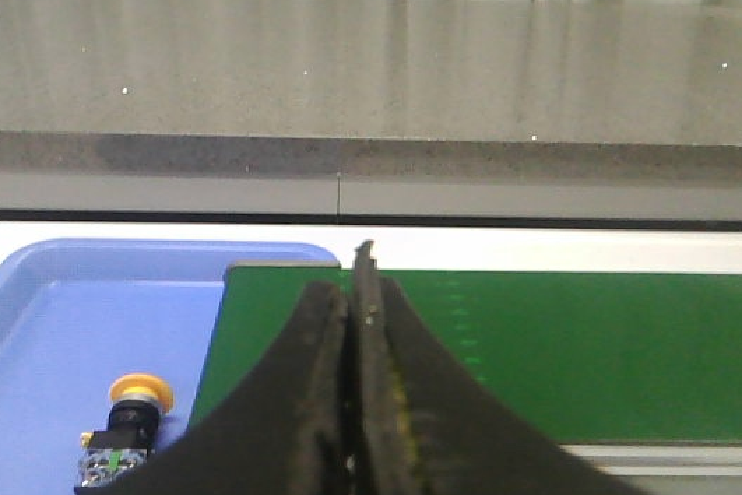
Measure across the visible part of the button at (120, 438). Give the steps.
Actual size ≈ 7.4 cm
Edge pixels: (92, 487), (157, 376)
Size in the image = √((157 − 92)² + (487 − 376)²) = 129 px
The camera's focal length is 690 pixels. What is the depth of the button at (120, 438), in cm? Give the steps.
Depth = focal length × actual size ÷ size in the image = 690 × 7.4 ÷ 129 = 39.6 cm
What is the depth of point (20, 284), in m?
0.530
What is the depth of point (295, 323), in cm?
9.5
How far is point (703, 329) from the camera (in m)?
0.424
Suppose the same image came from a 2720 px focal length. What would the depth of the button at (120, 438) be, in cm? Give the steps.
Depth = focal length × actual size ÷ size in the image = 2720 × 7.4 ÷ 129 = 156.0 cm
